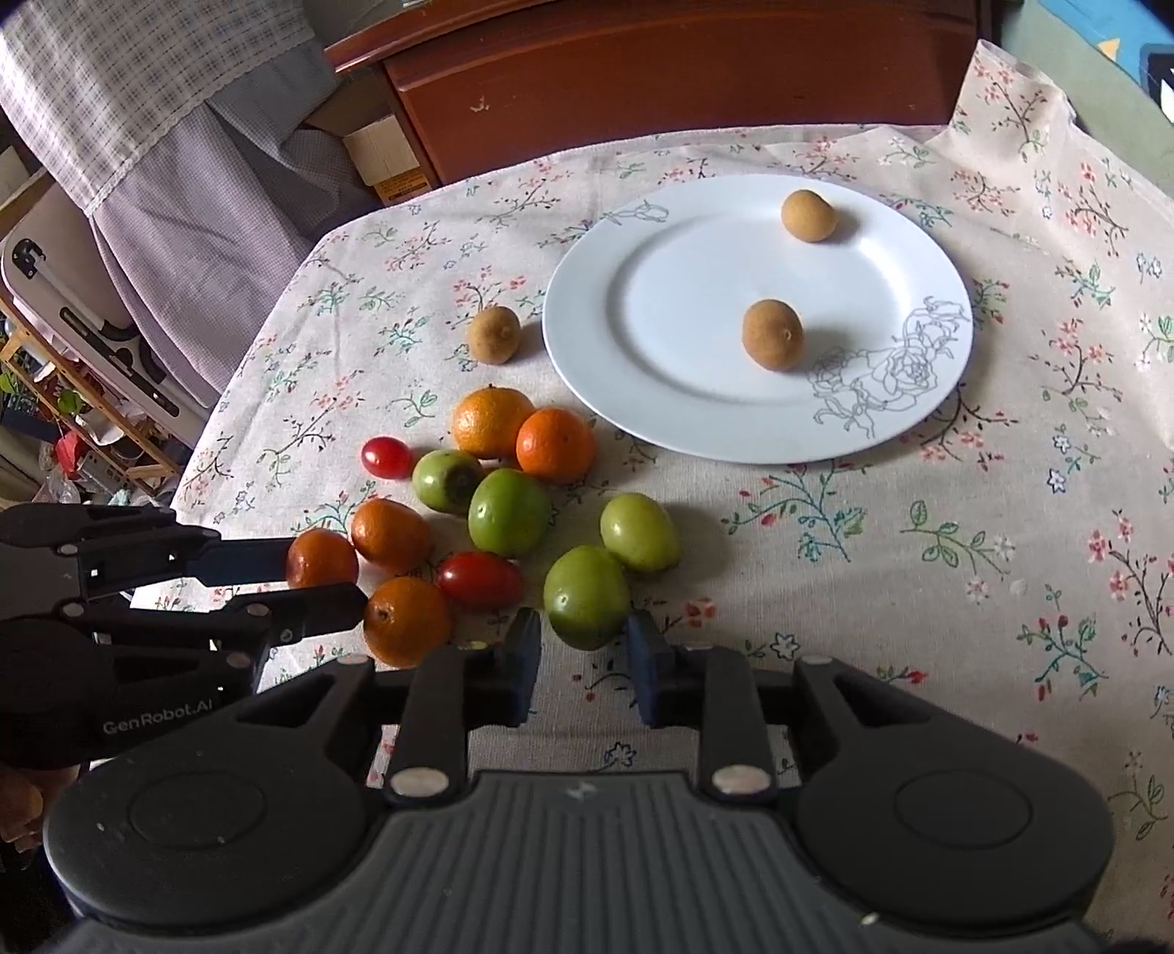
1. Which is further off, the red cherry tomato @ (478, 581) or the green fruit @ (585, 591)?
the red cherry tomato
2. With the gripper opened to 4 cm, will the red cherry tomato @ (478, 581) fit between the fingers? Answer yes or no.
yes
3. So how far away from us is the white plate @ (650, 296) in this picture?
roughly 25.6 cm
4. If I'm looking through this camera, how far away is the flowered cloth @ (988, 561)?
roughly 14.9 cm
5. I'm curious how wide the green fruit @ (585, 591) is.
roughly 2.3 cm
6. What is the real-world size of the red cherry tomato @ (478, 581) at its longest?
roughly 3.2 cm
